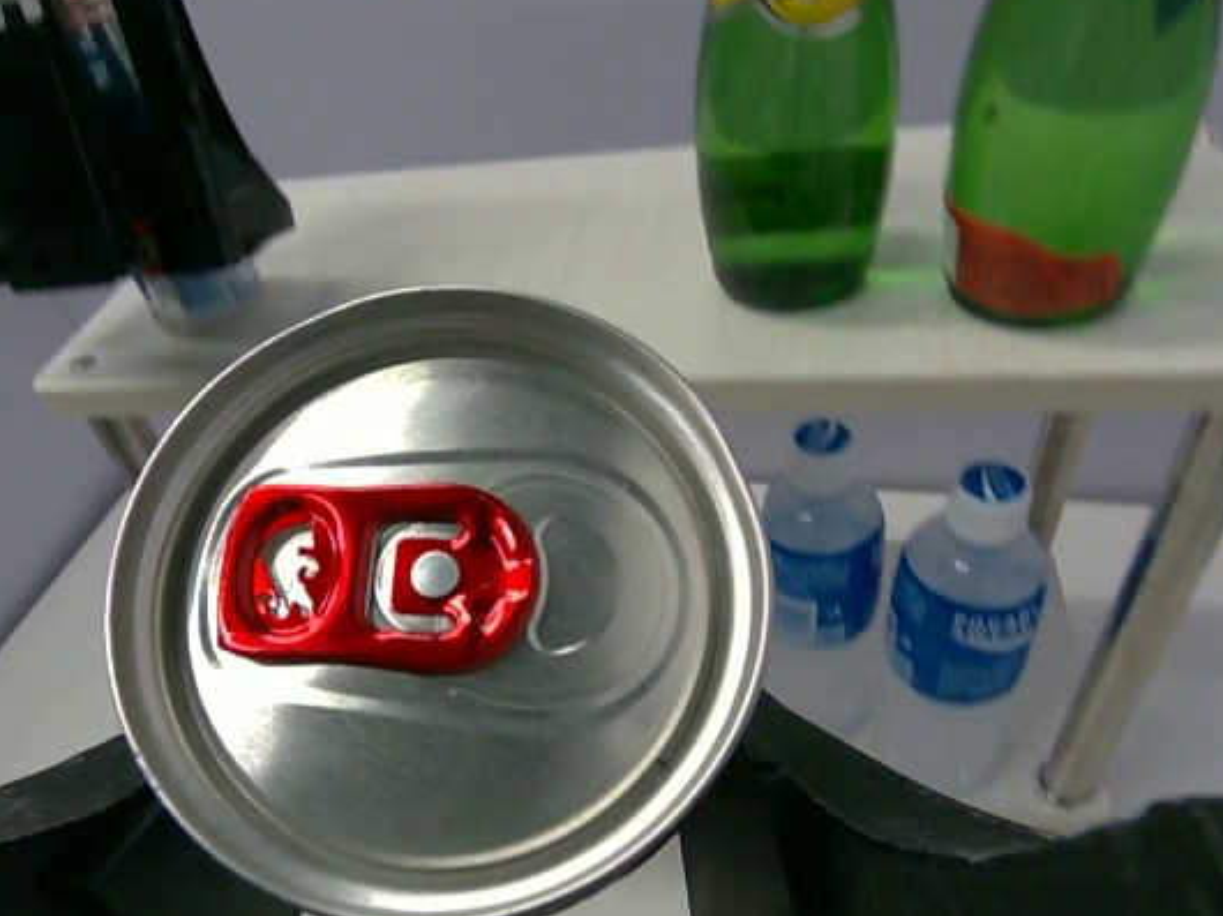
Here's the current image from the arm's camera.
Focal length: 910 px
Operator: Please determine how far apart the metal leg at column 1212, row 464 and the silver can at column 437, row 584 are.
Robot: My estimate is 34.8 cm.
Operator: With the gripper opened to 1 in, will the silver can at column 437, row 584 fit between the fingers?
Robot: No.
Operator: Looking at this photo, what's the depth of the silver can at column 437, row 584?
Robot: Roughly 7.4 cm.
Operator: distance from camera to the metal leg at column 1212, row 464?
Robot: It's about 31.6 cm away.
